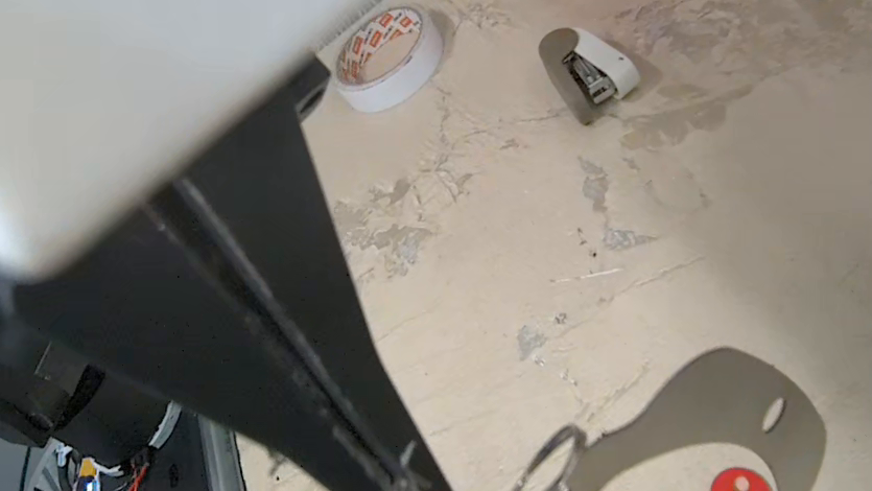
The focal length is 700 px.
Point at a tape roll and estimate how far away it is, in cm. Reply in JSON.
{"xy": [389, 60], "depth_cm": 54.5}
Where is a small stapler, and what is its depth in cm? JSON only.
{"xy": [591, 69], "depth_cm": 43.0}
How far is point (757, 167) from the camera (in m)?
0.36
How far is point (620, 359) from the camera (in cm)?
33.6
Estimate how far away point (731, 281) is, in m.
0.33
